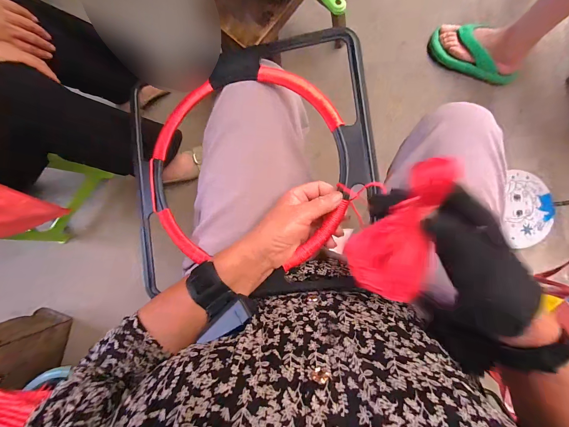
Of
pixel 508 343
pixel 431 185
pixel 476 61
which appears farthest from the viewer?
pixel 476 61

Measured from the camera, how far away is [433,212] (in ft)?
0.707

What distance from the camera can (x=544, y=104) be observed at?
0.770m

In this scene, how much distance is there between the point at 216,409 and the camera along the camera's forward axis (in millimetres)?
163

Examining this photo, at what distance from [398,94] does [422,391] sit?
0.907 meters

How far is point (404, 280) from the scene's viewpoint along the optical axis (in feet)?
0.755

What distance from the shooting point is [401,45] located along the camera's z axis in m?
0.799

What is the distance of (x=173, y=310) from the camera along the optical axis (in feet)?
0.919

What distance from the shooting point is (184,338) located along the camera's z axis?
0.272m

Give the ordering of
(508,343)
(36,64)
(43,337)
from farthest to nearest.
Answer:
(43,337) → (36,64) → (508,343)

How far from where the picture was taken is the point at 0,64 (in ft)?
1.442

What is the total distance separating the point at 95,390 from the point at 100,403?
0.020 m

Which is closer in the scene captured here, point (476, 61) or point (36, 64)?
point (36, 64)

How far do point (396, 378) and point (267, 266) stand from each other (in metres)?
0.165

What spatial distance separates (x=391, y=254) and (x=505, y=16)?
3.267 feet

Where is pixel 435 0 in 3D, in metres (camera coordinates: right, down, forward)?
(0.469, -0.662, 0.797)

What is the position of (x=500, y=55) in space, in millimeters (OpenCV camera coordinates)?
(607, -443, 720)

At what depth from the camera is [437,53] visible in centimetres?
77.8

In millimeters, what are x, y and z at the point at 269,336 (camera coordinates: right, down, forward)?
(-13, 111, 231)

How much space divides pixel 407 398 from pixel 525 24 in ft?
3.058

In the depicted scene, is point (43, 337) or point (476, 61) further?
point (43, 337)

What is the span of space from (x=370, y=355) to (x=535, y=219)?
841 mm

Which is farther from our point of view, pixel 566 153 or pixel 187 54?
pixel 566 153
